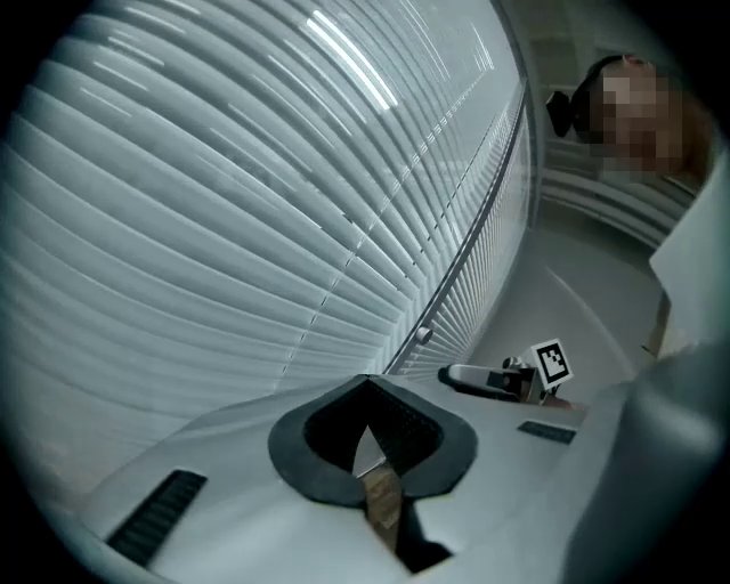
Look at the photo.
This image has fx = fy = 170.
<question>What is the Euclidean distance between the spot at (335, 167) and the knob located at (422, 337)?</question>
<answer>About 255mm.</answer>
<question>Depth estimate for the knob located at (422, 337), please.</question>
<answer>About 265mm.</answer>
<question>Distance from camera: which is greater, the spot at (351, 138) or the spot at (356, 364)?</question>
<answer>The spot at (356, 364).</answer>
